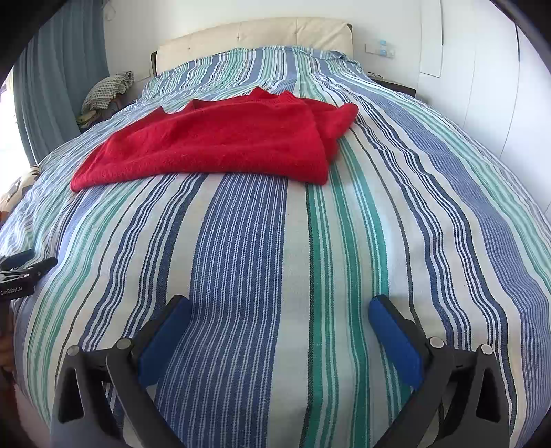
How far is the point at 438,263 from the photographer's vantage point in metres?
0.10

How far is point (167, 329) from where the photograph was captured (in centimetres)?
7.5

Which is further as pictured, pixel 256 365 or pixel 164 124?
pixel 164 124

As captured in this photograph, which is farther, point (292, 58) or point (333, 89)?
point (292, 58)

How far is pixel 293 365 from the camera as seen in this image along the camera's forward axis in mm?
81

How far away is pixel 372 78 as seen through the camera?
1075mm

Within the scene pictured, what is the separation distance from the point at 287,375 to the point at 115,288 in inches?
4.43

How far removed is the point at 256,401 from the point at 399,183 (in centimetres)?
18.0

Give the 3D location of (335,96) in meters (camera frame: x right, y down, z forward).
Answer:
(0.113, -0.277, 0.337)

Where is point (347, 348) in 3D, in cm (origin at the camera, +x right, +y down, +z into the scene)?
(3.2, 5.1, 8.4)

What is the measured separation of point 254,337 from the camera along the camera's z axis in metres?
0.09

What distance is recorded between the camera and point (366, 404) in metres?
0.07

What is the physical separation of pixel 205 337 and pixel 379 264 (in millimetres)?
101

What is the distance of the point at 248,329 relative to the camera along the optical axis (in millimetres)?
93

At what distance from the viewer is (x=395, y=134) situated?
8.47 inches

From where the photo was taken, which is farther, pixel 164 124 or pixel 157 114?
pixel 157 114

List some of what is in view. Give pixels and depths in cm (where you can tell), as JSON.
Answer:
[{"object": "cream headboard", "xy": [255, 34]}, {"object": "blue-grey curtain", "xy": [52, 86]}, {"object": "bedspread", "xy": [379, 224], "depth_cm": 13.0}]

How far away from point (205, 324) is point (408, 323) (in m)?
0.09
